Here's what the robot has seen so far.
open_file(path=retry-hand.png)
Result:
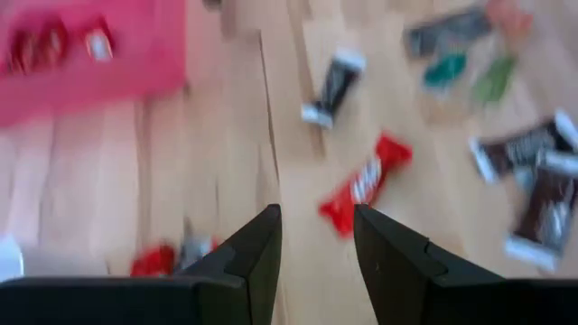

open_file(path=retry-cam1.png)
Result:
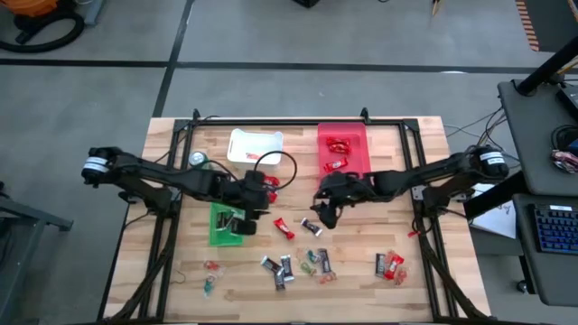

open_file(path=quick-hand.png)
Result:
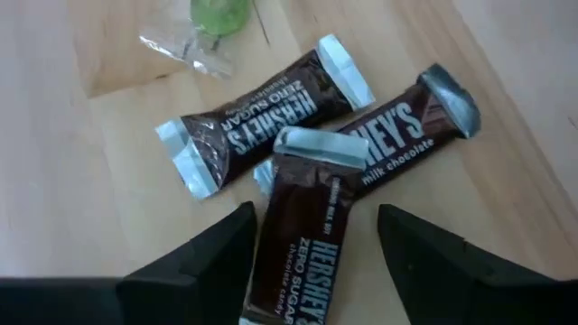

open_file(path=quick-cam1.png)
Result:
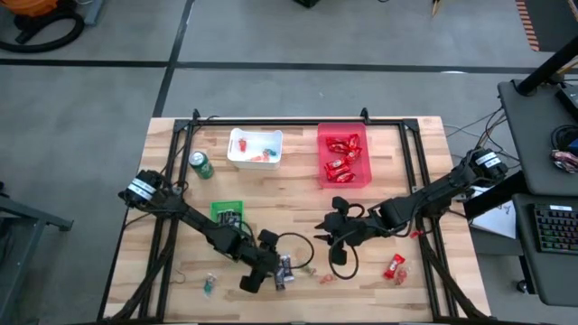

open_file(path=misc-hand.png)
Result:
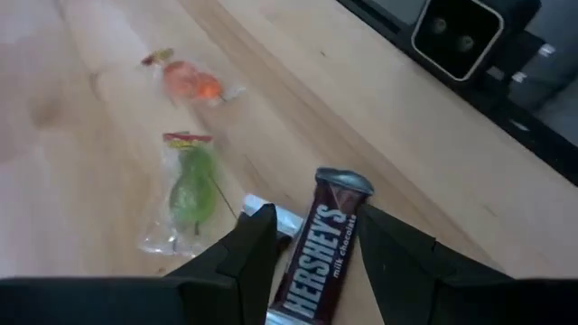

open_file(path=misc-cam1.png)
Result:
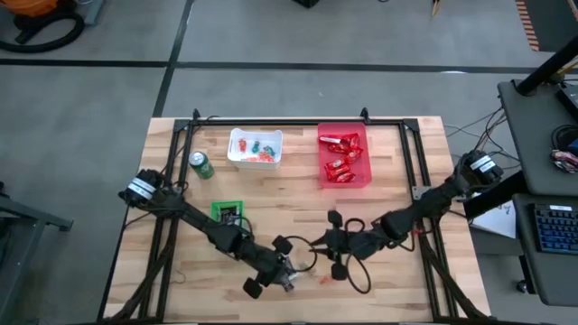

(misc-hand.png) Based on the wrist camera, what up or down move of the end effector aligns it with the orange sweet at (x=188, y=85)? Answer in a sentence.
In gripper coordinates, the vertical delta from the gripper's pointing axis to the orange sweet at (x=188, y=85) is 39 mm up.

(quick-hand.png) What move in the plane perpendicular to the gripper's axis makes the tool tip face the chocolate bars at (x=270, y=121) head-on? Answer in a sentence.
The gripper is lined up with the chocolate bars at (x=270, y=121) once it moves 18 mm left and 33 mm up.

